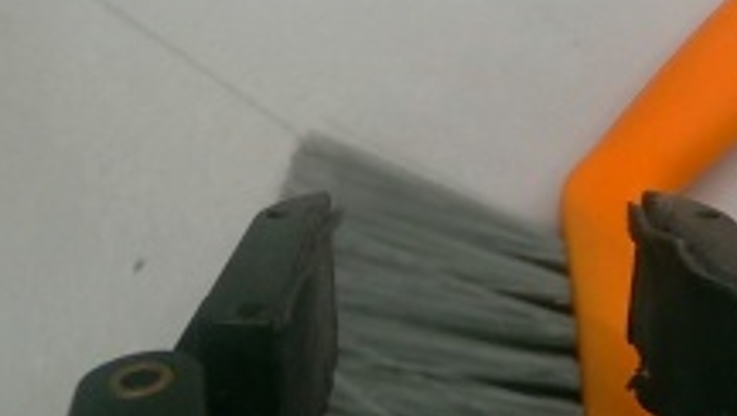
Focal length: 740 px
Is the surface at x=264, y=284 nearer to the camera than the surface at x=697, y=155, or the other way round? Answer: The surface at x=264, y=284.
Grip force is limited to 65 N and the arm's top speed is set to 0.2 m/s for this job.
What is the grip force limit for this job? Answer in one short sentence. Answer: The grip force limit is 65 N.
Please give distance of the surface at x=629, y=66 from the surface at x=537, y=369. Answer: About 0.081 m.
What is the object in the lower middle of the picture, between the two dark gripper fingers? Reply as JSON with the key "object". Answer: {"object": "brush"}
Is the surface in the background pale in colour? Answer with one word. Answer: Yes
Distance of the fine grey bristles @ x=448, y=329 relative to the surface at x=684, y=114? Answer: About 0.068 m.
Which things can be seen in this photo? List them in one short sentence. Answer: An orange brush with grey bristles, two dark gripper fingers and a pale surface are in view.
